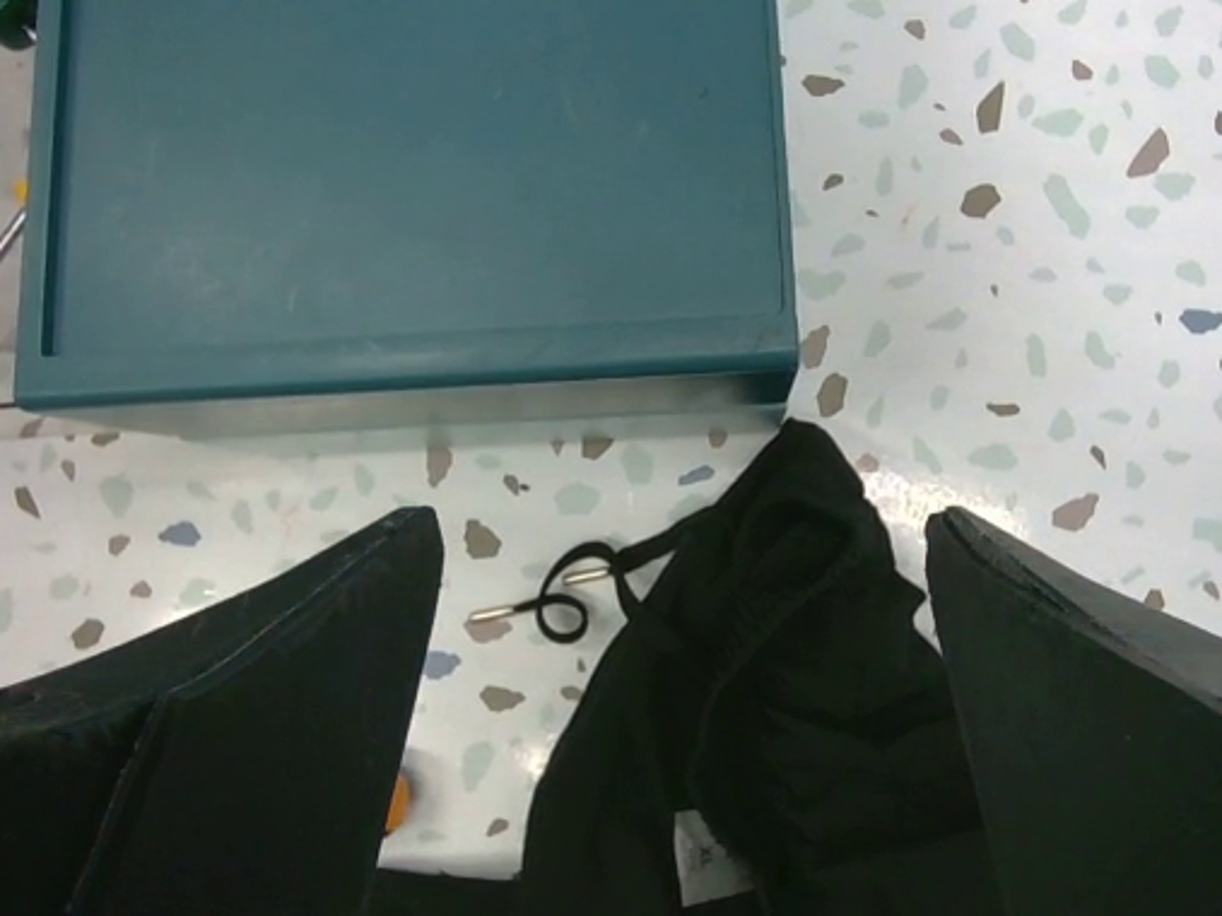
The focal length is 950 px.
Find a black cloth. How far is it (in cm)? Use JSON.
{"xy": [767, 697], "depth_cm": 37.0}
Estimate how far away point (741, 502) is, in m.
0.39
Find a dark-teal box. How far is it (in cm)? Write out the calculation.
Position in the image: (408, 141)
Edge pixels: (34, 122), (779, 122)
Span in the image = 779 - 34 = 745 px
True span ≈ 22.6 cm
Depth = focal length * true span / span in the image = 950 * 22.6 / 745 = 28.8 cm
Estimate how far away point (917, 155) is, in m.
0.43
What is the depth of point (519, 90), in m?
0.28
